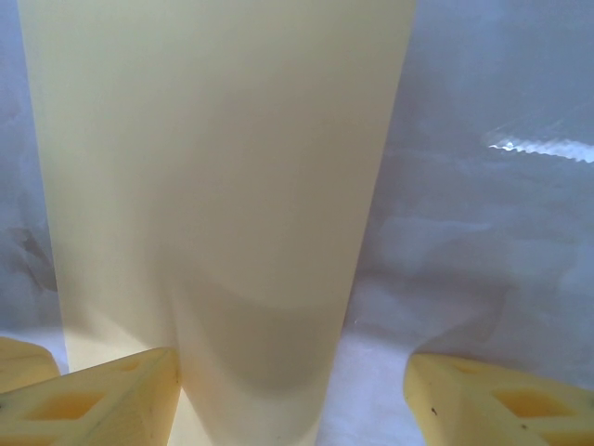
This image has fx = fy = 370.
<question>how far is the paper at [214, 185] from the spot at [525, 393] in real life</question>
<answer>77 mm</answer>
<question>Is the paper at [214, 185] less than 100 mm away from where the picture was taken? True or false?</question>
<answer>true</answer>
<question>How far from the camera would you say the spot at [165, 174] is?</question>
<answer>86 mm</answer>
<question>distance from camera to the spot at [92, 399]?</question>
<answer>69 mm</answer>
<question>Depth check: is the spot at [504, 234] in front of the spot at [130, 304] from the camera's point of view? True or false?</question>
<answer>true</answer>
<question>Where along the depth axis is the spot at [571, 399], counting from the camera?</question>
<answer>64 mm</answer>
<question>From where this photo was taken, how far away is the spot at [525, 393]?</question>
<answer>70 mm</answer>
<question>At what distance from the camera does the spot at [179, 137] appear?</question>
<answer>82 mm</answer>
